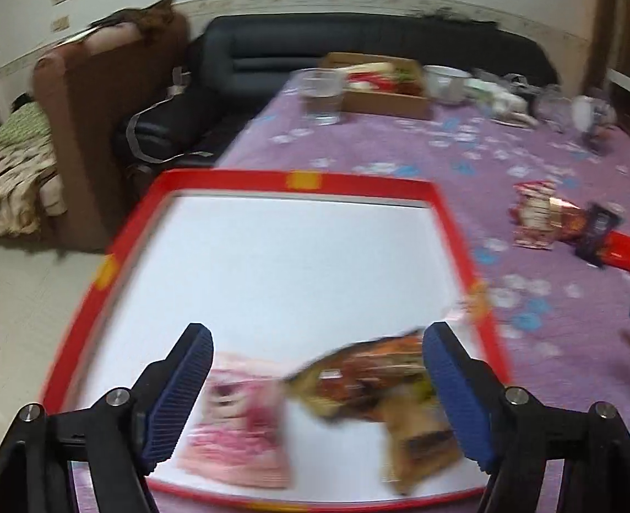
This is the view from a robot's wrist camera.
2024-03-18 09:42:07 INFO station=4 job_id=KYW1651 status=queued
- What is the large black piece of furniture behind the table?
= It is a black sofa.
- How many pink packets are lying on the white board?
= There is one pink packet on the white board.
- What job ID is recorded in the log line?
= The job ID is KYW1651.
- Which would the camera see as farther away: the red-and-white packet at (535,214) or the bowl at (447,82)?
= bowl
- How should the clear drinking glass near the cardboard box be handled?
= Grip it gently and keep it upright, since it could break or spill.
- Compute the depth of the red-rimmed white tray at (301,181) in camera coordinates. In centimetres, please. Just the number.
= 30.6
